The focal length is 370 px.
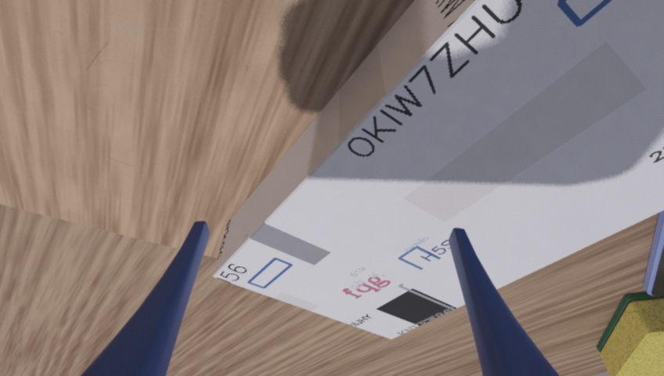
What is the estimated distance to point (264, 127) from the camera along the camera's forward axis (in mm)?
186

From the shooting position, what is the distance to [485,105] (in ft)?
0.42

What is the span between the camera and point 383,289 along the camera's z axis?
0.22 meters

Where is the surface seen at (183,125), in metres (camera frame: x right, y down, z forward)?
(-0.075, -0.031, 0.186)

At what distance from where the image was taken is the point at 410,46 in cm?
12.6

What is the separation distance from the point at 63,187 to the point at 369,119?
0.20m

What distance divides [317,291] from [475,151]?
4.92 inches

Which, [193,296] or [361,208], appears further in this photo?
[193,296]

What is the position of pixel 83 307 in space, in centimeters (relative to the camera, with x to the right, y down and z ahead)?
(-22.2, 10.7, 33.0)

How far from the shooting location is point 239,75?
0.544 feet

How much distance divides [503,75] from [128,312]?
35.7cm

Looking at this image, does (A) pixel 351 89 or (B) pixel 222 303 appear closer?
(A) pixel 351 89

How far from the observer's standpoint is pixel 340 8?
5.70 inches

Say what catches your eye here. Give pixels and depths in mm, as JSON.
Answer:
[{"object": "box", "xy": [465, 150], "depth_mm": 142}]

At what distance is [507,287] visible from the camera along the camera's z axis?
0.29 metres

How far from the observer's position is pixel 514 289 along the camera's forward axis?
0.29 metres

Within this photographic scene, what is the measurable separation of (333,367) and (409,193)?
0.34 meters

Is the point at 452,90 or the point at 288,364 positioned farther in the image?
the point at 288,364
